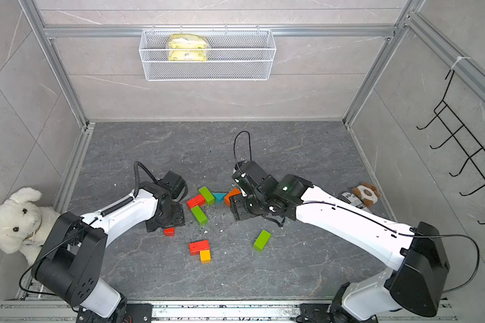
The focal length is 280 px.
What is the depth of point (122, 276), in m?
0.83
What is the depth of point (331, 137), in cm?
118.0
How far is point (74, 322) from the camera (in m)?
0.75
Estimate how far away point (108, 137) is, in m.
1.18
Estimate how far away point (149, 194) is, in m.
0.63
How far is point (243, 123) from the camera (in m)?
1.23
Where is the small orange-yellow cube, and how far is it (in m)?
(205, 256), 0.836 m
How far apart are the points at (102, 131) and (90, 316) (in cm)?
70.2
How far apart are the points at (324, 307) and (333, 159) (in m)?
0.55
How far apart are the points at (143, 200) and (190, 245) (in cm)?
32.9
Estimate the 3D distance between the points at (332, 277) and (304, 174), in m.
0.37
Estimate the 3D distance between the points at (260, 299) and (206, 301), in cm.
15.5
